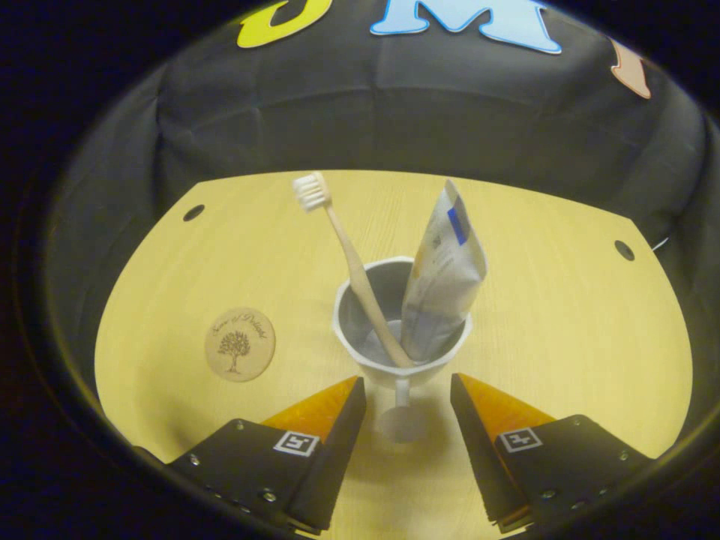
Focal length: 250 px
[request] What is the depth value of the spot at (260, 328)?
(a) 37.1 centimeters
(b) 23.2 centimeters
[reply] b
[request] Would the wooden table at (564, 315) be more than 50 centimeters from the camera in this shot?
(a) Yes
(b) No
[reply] b
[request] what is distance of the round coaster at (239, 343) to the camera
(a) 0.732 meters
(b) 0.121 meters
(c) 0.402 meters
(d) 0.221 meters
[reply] d
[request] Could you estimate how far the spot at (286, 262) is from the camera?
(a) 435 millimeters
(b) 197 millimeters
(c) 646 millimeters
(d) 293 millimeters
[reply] d
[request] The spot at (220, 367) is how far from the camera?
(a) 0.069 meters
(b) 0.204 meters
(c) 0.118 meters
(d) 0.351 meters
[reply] b
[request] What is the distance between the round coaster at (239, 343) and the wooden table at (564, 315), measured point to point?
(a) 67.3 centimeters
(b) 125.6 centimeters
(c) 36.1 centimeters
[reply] c
